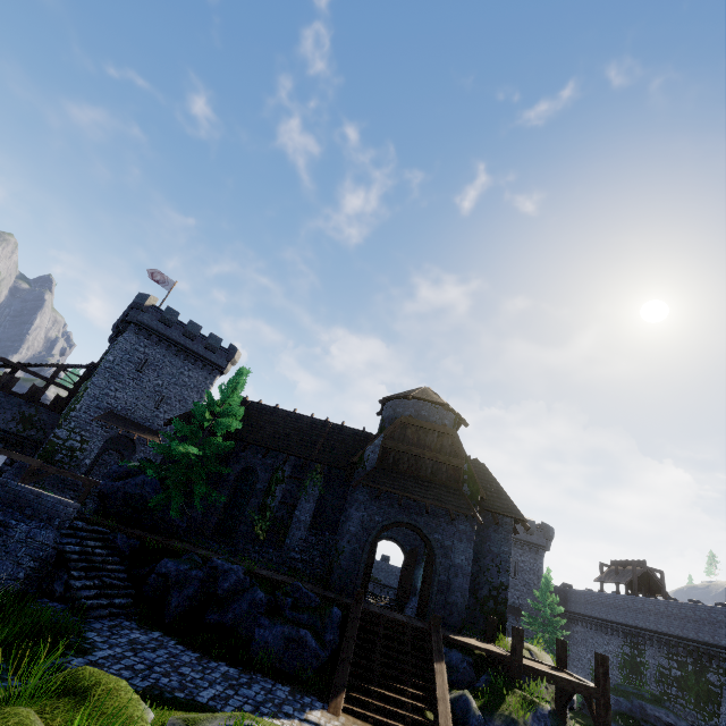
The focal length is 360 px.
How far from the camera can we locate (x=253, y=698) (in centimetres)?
885

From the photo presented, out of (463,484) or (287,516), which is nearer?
(463,484)

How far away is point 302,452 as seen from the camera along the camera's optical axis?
22.1 m

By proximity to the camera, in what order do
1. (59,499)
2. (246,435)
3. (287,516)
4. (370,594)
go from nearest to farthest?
(59,499)
(287,516)
(246,435)
(370,594)

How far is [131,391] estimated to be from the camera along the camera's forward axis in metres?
34.6

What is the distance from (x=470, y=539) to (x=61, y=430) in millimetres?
33409

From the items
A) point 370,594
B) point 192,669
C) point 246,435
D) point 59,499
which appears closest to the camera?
point 192,669

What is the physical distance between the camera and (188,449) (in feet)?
57.6

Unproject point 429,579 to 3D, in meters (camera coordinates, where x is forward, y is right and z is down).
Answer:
(16.61, 3.04, 9.89)

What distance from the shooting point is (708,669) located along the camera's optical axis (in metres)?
27.8

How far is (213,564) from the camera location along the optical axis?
13156 mm

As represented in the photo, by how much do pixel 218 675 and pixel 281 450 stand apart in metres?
12.7

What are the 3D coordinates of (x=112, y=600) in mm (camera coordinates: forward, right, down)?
(11555, -7962, 7565)

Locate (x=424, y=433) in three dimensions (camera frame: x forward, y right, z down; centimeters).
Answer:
(1992, 339, 389)

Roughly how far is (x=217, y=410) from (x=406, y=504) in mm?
11539

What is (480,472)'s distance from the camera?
22844 mm

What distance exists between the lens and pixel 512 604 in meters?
45.7

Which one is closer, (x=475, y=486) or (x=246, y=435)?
(x=475, y=486)

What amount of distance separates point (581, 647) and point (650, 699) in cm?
1708

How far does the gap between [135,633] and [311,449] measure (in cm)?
1251

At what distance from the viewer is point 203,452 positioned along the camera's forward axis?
1994 centimetres

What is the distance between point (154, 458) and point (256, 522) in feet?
66.7
